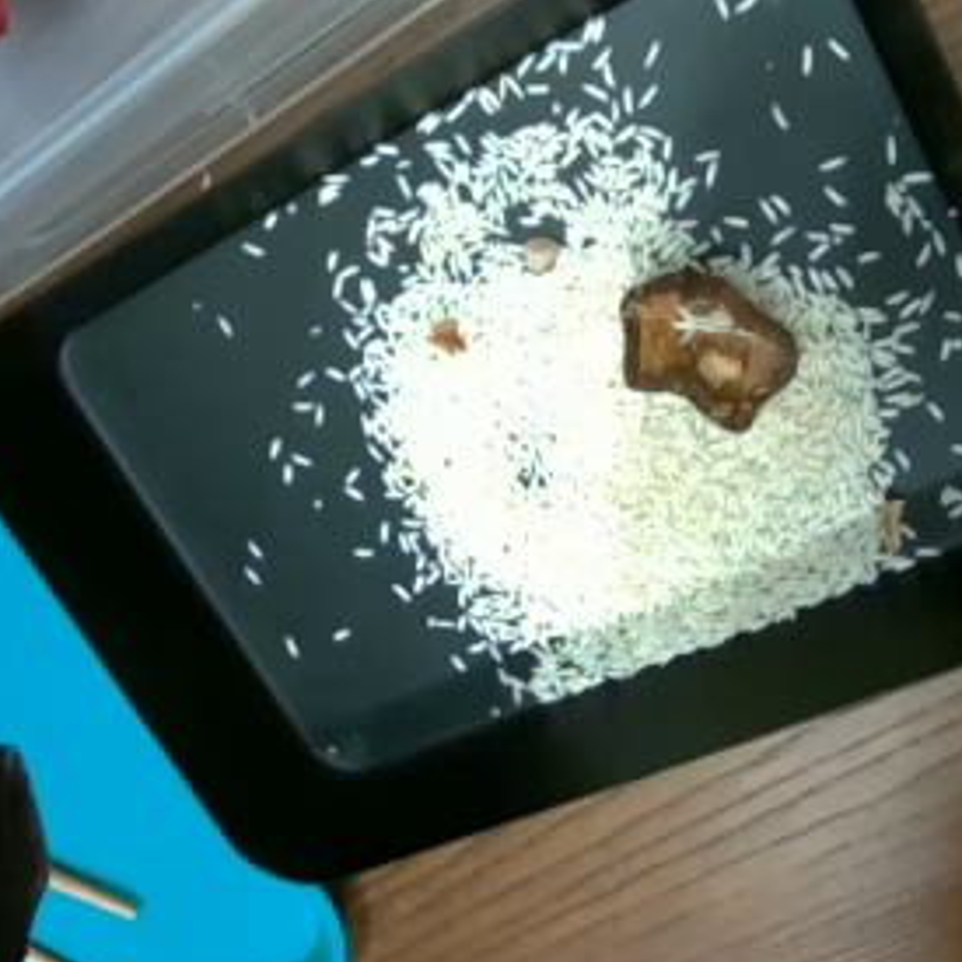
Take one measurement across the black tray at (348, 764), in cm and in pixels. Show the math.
Real size: about 19.6 cm
Edge pixels: (372, 95), (700, 752)
Apparent size = sqrt((700 - 372)^2 + (752 - 95)^2) = 734 px
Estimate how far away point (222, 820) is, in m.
0.337
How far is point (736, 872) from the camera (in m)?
0.359
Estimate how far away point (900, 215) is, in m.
0.279
